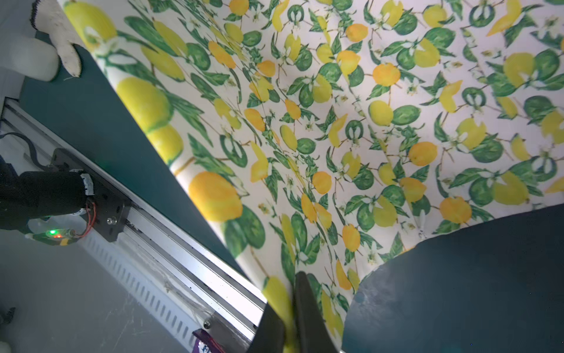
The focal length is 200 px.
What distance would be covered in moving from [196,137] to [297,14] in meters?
0.210

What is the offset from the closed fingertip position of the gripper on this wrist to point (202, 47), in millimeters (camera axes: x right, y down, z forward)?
(-57, -126, 36)

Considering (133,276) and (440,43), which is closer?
(440,43)

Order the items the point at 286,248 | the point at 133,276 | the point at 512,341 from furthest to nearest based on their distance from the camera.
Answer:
the point at 133,276
the point at 512,341
the point at 286,248

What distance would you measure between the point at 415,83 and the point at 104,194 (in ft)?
1.441

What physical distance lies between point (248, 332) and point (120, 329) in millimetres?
225

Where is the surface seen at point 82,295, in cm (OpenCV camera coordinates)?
(-35.1, 19.7, 33.5)

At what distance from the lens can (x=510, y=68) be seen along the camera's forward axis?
169 millimetres

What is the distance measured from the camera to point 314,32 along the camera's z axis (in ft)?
0.698

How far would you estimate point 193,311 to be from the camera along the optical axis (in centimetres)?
26.5

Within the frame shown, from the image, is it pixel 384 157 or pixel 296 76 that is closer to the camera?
pixel 384 157

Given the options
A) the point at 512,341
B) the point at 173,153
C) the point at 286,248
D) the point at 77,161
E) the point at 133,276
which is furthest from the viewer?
the point at 77,161

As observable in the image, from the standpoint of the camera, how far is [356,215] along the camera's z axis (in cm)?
19.5

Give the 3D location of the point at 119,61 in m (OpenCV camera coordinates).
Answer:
(-0.058, -0.035, 0.067)

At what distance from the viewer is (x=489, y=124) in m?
0.172

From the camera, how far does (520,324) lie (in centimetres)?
16.9

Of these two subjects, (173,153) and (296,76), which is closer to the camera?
(173,153)

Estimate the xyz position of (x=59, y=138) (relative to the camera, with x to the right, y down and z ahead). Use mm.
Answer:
(-421, -55, 361)

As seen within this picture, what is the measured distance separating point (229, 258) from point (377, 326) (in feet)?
0.590

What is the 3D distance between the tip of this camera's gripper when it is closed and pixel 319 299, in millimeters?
26

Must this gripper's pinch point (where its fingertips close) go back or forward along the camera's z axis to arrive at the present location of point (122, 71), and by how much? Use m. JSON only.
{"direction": "back", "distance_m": 0.028}

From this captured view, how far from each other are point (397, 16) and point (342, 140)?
12.2 centimetres

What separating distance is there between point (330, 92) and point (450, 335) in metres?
0.246

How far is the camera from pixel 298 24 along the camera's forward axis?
21.7cm

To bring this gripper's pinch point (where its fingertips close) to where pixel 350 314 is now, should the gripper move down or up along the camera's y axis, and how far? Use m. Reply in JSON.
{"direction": "down", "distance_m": 0.092}

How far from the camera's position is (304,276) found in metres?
0.089

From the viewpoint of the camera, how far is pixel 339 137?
0.681 feet
